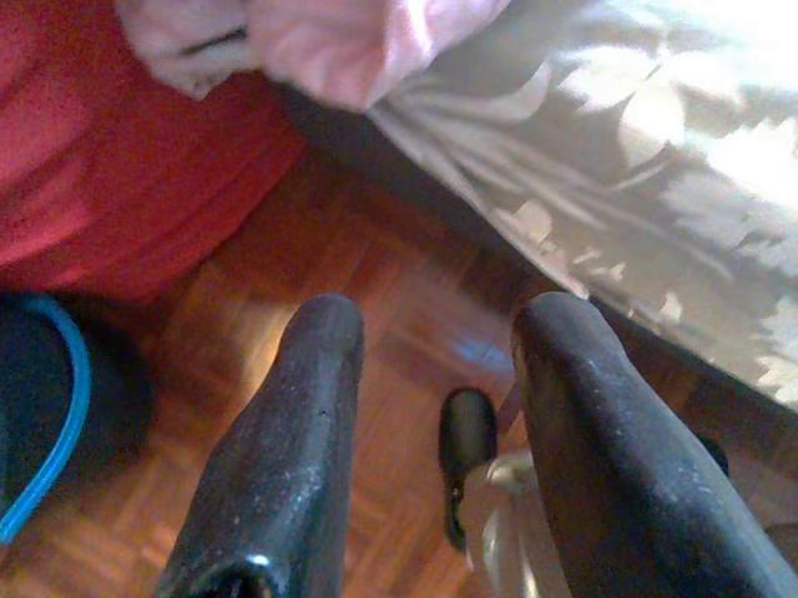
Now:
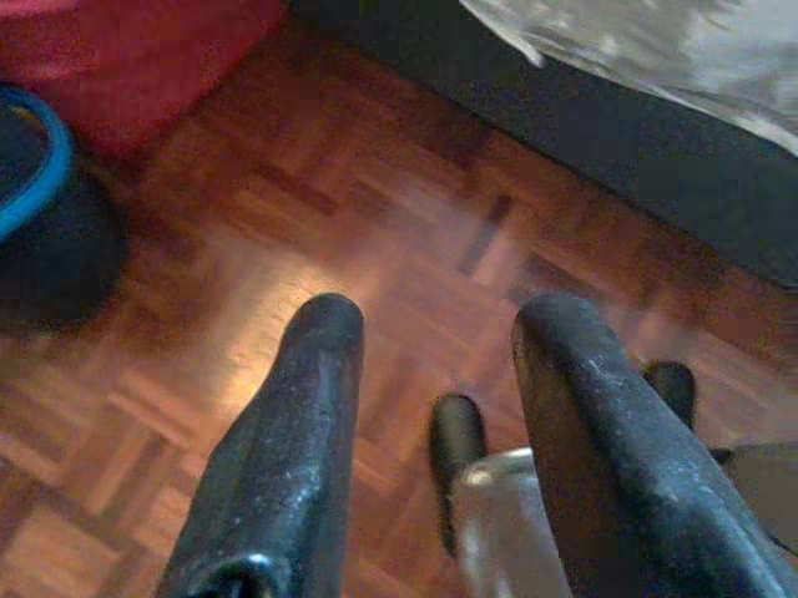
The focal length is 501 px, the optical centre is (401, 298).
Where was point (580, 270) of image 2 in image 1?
hidden
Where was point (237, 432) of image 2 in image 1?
on the gripper
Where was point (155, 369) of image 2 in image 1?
hidden
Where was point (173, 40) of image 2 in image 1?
[191, 212]
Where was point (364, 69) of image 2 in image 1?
[388, 202]
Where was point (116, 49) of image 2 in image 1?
[133, 243]
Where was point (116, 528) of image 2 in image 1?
out of view
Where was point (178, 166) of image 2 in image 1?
[200, 313]
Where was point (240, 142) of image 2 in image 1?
[262, 286]
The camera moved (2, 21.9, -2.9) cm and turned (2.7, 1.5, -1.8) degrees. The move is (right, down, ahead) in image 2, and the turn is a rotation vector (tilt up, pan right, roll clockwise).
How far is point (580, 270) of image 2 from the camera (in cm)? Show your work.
In image 1: hidden, so can't triangulate
Depth by eye ≈ 65.5 cm
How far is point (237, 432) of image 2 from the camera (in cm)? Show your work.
In image 1: it moves with the camera, so can't triangulate
Depth by eye ≈ 6.3 cm
